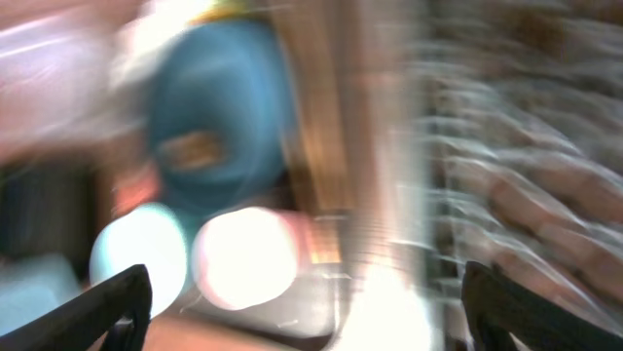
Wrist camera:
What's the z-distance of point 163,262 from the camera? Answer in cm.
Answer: Estimated at 37.7 centimeters.
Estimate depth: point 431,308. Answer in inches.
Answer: Maybe 10.7 inches.
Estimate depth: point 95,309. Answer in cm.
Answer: Roughly 6.7 centimeters.
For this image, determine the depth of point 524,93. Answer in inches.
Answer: I'd estimate 9.4 inches.
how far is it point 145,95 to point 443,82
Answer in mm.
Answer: Just about 347 millimeters.
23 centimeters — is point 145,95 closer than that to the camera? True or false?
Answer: False
